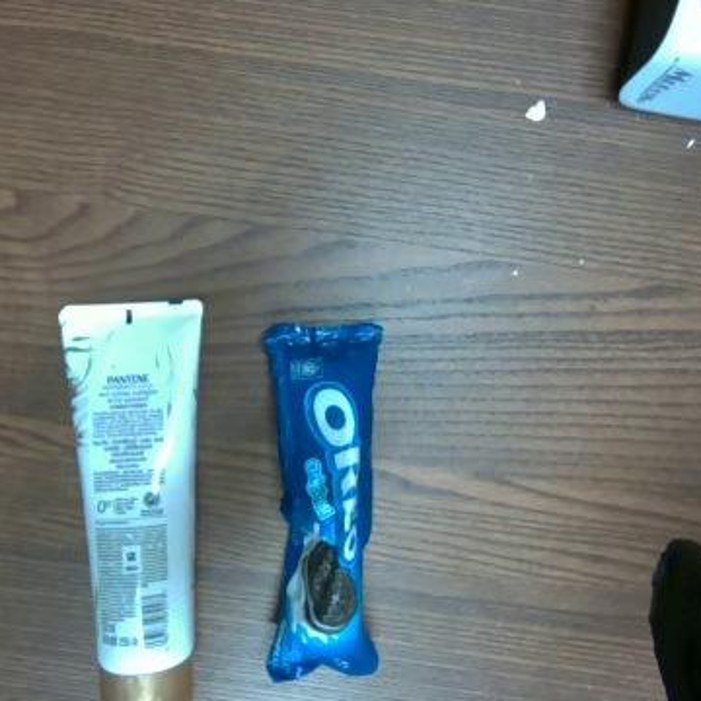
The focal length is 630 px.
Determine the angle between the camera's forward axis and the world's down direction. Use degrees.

~6 deg

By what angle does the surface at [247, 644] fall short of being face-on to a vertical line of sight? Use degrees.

~0 deg

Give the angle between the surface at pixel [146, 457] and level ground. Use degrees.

~19 deg

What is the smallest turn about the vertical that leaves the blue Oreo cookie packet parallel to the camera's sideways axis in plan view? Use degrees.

~90 deg

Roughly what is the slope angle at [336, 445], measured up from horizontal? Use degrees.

~4 deg

